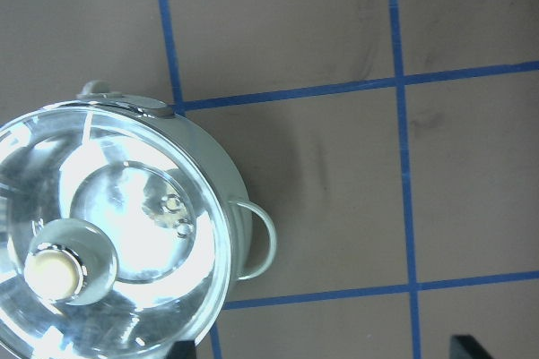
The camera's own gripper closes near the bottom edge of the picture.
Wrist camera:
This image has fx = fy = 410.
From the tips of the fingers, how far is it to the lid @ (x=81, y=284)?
208 mm
